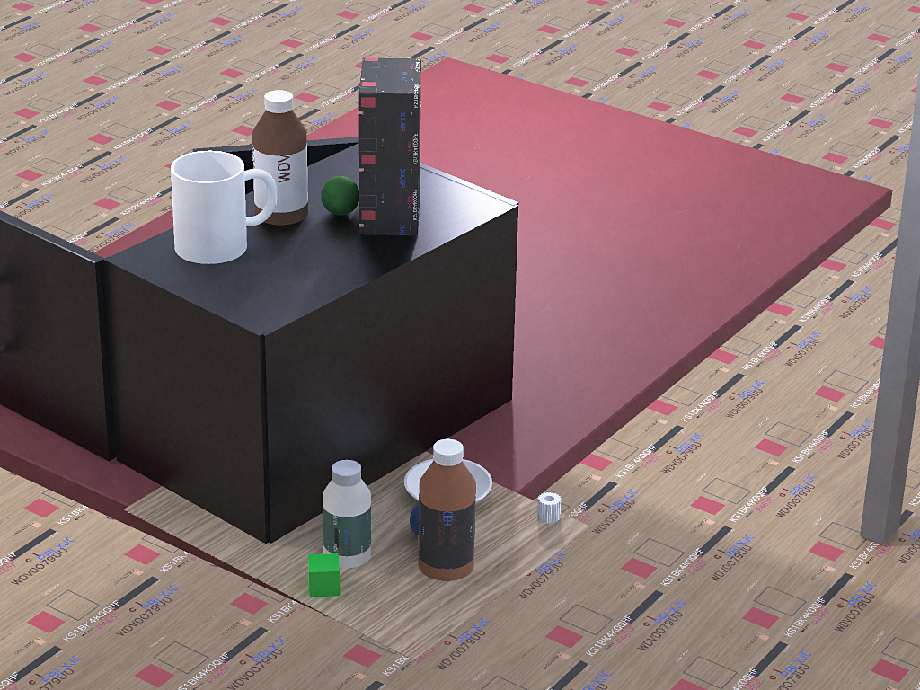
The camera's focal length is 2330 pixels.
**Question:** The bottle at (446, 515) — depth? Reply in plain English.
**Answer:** Maybe 235 centimeters.

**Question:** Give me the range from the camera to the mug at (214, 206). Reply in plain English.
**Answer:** It's roughly 241 centimeters from the lens.

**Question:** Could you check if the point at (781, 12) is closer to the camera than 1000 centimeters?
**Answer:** yes

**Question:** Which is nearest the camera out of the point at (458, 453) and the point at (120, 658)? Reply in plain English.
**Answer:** The point at (458, 453), I think.

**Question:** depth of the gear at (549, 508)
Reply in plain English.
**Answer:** 248 centimeters.

